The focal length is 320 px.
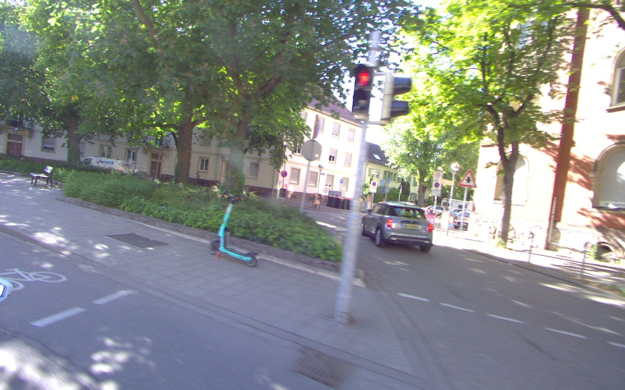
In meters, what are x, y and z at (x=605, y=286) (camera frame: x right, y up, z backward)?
(7.22, -1.98, -7.95)

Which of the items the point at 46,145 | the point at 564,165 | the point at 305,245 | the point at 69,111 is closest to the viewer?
the point at 305,245

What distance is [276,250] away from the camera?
6.59 m

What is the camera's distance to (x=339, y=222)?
17239 mm

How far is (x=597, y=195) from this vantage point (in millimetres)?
13459

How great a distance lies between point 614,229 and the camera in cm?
1263

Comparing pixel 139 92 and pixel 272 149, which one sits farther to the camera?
pixel 272 149

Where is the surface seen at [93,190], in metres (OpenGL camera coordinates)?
(-6.84, 0.39, -9.97)

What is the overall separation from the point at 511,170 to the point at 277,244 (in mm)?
11640

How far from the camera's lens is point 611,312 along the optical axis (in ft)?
19.4

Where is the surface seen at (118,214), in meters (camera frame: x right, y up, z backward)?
(-5.42, -0.30, -8.90)

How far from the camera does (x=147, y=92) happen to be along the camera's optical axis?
691 cm

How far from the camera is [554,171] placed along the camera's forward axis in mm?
15004

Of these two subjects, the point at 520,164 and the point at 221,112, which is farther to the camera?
the point at 520,164

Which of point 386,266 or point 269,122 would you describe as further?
point 269,122

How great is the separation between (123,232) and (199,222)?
1.66 m

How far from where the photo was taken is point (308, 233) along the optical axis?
23.1ft

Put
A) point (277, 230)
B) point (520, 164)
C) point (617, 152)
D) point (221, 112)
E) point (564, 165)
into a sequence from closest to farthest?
point (277, 230)
point (221, 112)
point (617, 152)
point (564, 165)
point (520, 164)

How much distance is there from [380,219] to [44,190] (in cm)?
1281

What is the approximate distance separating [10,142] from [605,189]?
5199cm

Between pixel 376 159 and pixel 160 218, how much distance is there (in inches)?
1838

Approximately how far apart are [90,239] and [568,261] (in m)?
14.8

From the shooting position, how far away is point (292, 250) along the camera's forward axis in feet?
22.1
